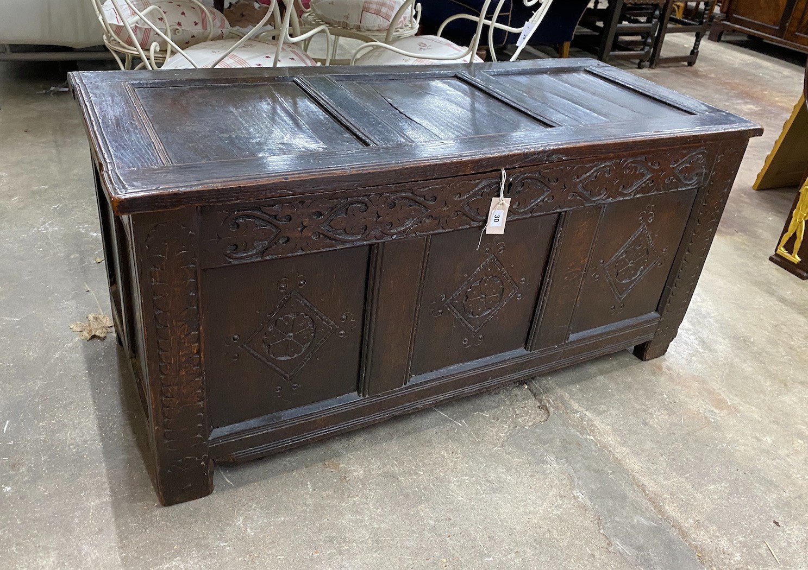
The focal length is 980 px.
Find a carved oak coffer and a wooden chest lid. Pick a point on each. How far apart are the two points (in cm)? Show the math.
Carved oak coffer: pixel (386, 239), depth ~ 175.9 cm
Wooden chest lid: pixel (360, 127), depth ~ 181.2 cm
Gap in the image plane ~ 21.6 cm
Depth gap = 181.2 - 175.9 = 5.3 cm
Straight-line distance = sqrt(gap in the image plane**2 + depth gap**2) = sqrt(21.6**2 + 5.3**2) = 22.2 cm
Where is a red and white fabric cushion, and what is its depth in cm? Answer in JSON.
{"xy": [240, 56], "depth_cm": 244.9}
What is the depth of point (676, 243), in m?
2.19
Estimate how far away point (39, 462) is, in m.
1.88
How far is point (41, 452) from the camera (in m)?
1.90
